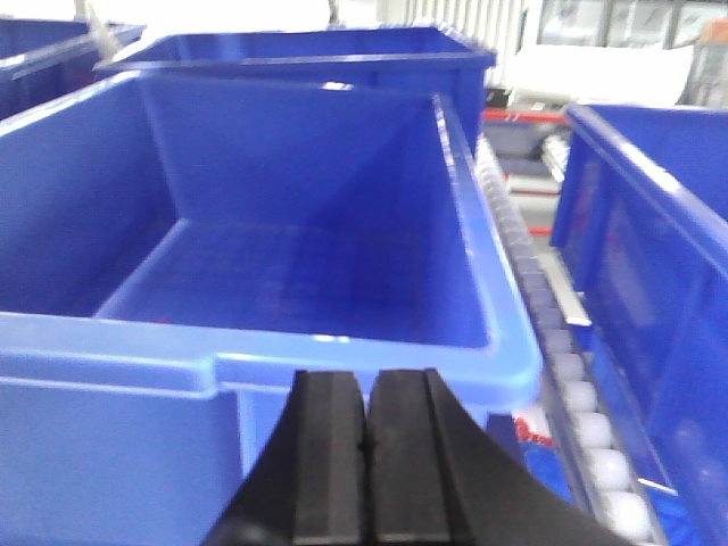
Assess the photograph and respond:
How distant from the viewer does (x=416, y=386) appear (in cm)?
10.8

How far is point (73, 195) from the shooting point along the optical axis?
0.51 m

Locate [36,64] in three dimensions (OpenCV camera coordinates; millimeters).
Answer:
(-392, -228, 681)

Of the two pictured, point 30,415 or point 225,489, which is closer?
point 30,415

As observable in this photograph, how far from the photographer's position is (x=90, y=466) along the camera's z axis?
0.26 metres

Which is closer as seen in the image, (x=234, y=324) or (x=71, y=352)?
(x=71, y=352)

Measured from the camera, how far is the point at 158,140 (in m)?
0.65

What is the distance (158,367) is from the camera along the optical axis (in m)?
0.21

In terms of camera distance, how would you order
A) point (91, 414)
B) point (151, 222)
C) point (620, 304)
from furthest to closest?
point (151, 222)
point (620, 304)
point (91, 414)

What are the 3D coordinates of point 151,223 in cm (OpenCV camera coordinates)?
(-24.7, -3.5, 66.0)

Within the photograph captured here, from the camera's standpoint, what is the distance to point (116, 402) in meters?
0.23

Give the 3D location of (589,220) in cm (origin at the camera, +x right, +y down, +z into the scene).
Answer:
(22.3, -3.3, 55.2)

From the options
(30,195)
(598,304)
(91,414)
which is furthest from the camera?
(598,304)

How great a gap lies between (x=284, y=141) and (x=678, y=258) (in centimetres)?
42.4

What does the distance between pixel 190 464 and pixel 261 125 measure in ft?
1.50

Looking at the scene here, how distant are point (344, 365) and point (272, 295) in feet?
1.16

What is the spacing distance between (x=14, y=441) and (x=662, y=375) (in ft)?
1.27

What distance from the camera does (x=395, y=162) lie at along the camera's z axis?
2.129ft

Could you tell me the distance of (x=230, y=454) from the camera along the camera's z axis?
0.25m

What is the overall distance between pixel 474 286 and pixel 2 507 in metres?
0.26

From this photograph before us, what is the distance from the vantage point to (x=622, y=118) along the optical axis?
0.61 m

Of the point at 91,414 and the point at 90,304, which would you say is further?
the point at 90,304

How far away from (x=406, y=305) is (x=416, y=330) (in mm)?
44
